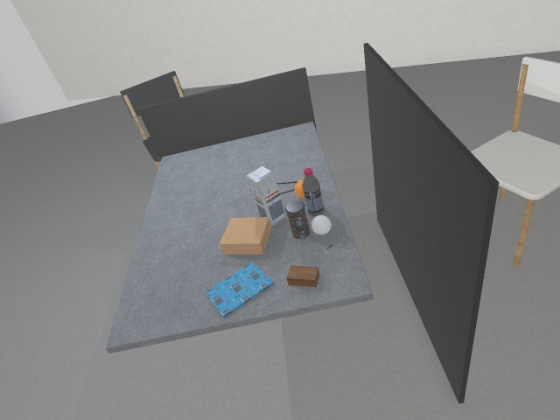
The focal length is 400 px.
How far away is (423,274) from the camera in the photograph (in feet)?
5.45

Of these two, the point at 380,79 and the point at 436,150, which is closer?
the point at 436,150

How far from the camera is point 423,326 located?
73.13 inches

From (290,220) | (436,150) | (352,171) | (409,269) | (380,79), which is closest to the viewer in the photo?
(436,150)

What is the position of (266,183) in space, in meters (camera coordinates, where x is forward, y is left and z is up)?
(1.348, 0.046, 0.091)

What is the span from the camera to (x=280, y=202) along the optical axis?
1.43 meters

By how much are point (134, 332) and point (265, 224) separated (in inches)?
21.05

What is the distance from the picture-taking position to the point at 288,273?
1.21m

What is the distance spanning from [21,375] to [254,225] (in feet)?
5.63

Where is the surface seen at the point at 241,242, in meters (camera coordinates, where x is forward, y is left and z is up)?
(1.331, 0.131, -0.110)

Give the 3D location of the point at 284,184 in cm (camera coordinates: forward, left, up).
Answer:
(163.6, -2.0, 10.6)

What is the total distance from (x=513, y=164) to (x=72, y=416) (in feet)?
7.94

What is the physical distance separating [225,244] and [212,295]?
18.7 centimetres

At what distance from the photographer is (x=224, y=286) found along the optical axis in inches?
49.29

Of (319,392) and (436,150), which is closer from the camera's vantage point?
(436,150)

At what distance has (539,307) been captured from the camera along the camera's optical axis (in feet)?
5.94

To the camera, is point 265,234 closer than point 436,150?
No

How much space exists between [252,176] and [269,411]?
1.04 metres

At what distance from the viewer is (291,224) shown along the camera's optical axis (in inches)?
52.15

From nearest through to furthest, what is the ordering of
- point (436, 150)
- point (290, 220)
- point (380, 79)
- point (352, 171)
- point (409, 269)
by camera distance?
1. point (436, 150)
2. point (290, 220)
3. point (380, 79)
4. point (409, 269)
5. point (352, 171)

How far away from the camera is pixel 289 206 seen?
1313 mm

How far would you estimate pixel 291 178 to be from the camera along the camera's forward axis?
1.66 meters

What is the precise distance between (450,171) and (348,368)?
41.79 inches
